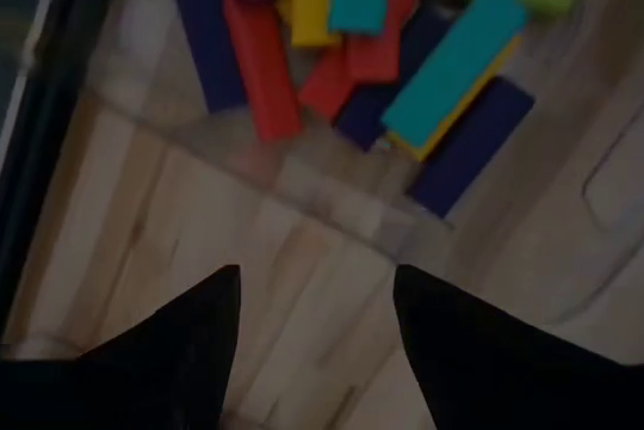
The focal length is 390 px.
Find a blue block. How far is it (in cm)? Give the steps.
Location: (474, 139)
Endpoints: (422, 205), (516, 87)
Span in the image = sqrt((516 - 422)^2 + (205 - 87)^2) = 151 px
Real span ≈ 7.3 cm
Depth = focal length * real span / span in the image = 390 * 7.3 / 151 = 18.9 cm
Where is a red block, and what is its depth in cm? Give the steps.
Location: (257, 49)
Endpoints: (241, 73), (287, 61)
Span in the image = sqrt((287 - 241)^2 + (73 - 61)^2) = 48 px
Real span ≈ 2.4 cm
Depth = focal length * real span / span in the image = 390 * 2.4 / 48 = 19.5 cm
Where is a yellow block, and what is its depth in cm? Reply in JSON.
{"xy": [421, 153], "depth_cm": 20.3}
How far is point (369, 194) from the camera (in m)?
0.229
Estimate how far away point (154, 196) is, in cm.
24.4
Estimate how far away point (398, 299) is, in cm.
10.3
